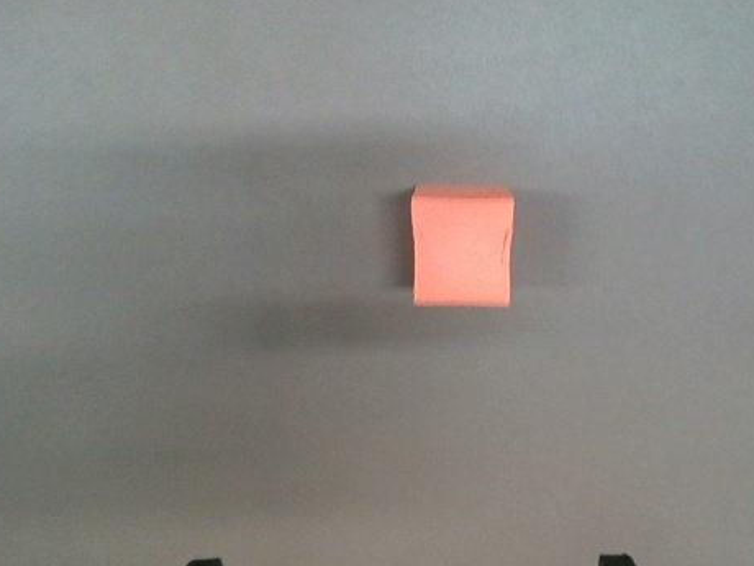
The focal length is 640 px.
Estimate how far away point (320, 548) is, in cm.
50.7
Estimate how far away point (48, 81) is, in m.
0.39
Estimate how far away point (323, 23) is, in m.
0.38
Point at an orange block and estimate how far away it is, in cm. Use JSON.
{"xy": [463, 222], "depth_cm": 37.5}
